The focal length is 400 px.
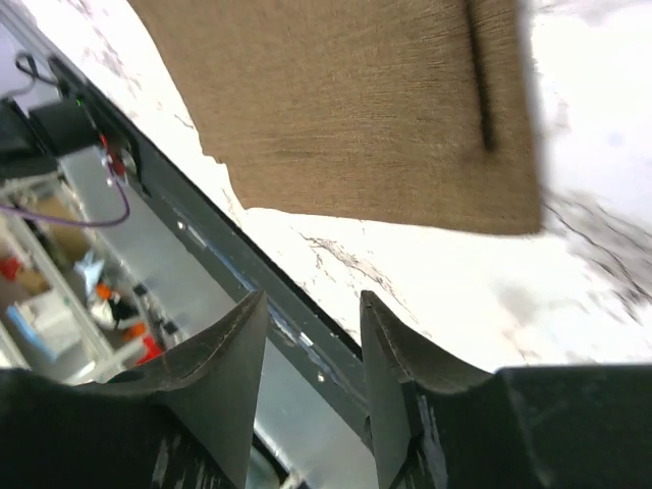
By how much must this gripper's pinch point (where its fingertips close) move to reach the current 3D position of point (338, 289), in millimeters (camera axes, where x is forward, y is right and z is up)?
(151, 13, -13)

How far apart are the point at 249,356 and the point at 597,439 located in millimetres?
93

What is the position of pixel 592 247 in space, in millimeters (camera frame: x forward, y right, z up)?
(150, 100, 0)

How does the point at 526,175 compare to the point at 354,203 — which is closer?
the point at 526,175

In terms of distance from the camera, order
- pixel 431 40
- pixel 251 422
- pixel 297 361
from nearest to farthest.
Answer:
pixel 251 422 < pixel 431 40 < pixel 297 361

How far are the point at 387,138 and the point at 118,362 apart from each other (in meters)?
2.163

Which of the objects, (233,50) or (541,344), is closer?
(541,344)

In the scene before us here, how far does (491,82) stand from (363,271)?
0.500 ft

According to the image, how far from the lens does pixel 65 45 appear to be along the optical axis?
17.95 inches

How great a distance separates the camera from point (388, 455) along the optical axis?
3.16 inches

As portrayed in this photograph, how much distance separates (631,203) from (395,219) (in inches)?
4.00

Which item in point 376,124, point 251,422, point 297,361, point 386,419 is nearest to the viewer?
point 386,419

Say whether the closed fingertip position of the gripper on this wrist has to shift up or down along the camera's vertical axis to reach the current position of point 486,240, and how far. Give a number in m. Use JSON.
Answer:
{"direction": "up", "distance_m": 0.022}

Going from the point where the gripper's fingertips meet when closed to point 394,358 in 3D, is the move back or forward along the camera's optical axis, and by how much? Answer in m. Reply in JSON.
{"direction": "back", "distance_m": 0.064}

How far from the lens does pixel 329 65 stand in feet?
0.619

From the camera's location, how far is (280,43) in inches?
8.02

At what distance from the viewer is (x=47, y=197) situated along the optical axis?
2.324 m

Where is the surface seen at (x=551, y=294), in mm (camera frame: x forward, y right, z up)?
(173, 97, -21)

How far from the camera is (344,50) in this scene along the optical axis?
177 mm

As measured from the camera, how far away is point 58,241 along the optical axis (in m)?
2.333

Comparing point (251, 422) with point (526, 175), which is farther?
point (526, 175)

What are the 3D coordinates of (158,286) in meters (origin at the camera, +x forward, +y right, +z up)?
(0.769, -0.329, -0.077)

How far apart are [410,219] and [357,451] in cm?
34.8

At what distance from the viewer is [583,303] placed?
6.47 inches

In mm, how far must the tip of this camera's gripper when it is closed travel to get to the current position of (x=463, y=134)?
85

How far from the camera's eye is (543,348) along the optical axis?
0.626ft

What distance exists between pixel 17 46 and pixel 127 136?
1.117 feet
